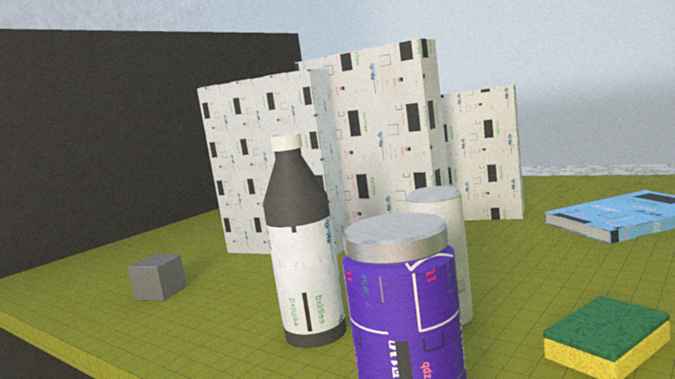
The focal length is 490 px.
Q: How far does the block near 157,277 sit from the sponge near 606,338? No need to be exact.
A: ~52 centimeters.
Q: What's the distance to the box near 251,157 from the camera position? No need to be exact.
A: ~78 centimeters.
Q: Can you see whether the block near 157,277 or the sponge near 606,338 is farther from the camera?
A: The block.
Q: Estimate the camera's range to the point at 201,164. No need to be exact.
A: ~121 centimeters.
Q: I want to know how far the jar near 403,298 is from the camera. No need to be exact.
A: ~28 centimeters.
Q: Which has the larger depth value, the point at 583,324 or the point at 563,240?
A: The point at 563,240.
